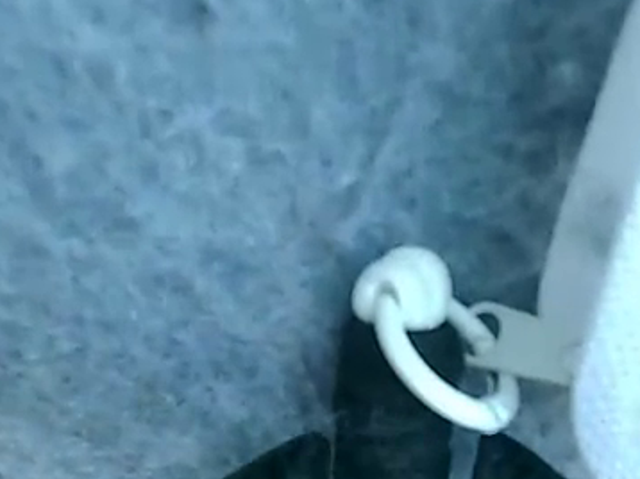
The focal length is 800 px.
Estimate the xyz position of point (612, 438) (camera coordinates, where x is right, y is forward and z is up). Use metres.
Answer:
(0.031, 0.083, -0.021)

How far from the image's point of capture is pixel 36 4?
99 millimetres

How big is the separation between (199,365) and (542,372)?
0.160 ft

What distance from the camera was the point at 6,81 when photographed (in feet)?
0.338

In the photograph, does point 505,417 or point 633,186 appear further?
point 505,417

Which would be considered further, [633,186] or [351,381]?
[351,381]

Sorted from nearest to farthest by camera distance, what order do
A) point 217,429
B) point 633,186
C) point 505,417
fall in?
1. point 633,186
2. point 505,417
3. point 217,429

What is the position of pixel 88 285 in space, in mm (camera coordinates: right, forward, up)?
(-32, 113, -6)

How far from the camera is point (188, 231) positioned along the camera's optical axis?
0.109m

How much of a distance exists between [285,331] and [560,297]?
0.127 ft

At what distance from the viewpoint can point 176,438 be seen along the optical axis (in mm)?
123

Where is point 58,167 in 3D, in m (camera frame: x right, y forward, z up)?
(-0.033, 0.107, 0.009)

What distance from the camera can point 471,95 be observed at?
9.7cm

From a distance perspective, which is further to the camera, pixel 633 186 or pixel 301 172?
pixel 301 172

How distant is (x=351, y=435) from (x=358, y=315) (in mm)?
16

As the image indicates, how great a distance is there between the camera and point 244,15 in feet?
0.317

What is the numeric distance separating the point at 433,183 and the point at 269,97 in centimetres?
2.3

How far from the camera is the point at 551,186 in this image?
10.1cm

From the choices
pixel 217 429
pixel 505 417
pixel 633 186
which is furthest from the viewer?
pixel 217 429

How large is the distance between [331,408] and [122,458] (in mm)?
36

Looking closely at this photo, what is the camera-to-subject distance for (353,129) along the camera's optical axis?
0.101m

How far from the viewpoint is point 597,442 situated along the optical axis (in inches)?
3.33
